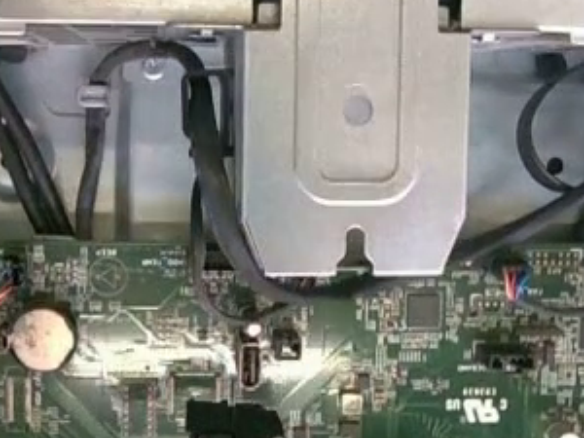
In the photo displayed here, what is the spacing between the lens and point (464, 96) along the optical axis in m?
0.17

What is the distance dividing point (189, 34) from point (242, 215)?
4.5 cm

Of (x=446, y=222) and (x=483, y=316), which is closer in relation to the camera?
(x=446, y=222)

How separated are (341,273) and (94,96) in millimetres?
100

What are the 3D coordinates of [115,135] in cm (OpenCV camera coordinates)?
(-6.0, -2.8, 25.5)

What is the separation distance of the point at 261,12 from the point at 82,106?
0.10m

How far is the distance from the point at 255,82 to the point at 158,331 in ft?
0.39

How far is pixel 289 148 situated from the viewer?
0.17 metres

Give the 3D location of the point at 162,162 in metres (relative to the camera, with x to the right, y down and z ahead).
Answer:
(-0.044, -0.019, 0.259)

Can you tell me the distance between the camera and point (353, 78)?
0.543 feet

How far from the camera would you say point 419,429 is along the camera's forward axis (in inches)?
10.76

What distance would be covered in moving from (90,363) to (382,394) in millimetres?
97

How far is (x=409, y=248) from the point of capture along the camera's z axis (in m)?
0.17

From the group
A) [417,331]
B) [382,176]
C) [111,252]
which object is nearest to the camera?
[382,176]

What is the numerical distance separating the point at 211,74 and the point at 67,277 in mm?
96

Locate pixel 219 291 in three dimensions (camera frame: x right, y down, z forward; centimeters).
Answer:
(-2.4, 2.3, 25.5)

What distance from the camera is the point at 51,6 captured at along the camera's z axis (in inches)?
6.06

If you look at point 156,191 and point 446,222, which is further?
point 156,191

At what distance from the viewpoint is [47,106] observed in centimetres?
25.2

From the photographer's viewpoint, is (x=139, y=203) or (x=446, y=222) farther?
(x=139, y=203)

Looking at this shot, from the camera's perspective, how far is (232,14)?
0.16 meters

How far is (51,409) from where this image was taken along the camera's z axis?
0.25 meters

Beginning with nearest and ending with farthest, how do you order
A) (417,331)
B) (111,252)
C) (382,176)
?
(382,176) → (111,252) → (417,331)
